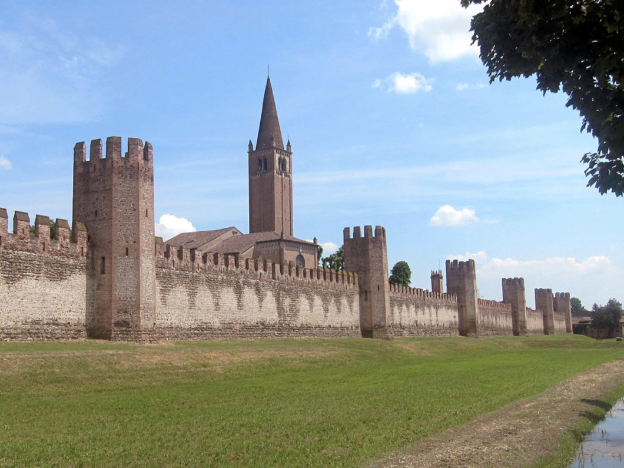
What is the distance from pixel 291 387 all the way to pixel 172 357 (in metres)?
5.62

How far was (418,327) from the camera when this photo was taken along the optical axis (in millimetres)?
53237

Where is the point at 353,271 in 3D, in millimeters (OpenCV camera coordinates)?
(2873, 2611, 47435)

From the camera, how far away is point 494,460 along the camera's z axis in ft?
35.1

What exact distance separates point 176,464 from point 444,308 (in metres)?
51.5

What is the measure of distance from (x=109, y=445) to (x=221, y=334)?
70.9 feet

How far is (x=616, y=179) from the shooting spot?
26.1ft

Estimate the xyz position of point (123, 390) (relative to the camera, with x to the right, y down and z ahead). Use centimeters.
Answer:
(-541, 448, 1959)

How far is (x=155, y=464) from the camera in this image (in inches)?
389

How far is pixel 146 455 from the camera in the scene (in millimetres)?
10469

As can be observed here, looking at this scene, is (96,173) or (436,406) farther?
(96,173)

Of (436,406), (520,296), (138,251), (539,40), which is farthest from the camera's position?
(520,296)

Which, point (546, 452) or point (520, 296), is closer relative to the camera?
point (546, 452)

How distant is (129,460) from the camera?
400 inches

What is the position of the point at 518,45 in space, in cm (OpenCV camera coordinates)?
(245, -223, 813)

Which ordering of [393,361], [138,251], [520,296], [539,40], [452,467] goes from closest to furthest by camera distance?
[539,40]
[452,467]
[138,251]
[393,361]
[520,296]

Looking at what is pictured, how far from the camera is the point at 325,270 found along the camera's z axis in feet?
143

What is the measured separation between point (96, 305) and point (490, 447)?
62.2 ft

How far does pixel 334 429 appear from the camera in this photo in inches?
503

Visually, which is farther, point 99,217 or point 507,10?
point 99,217

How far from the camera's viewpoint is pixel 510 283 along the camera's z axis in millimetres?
79721

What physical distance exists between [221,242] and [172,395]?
5151cm

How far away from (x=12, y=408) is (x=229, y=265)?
19244 millimetres
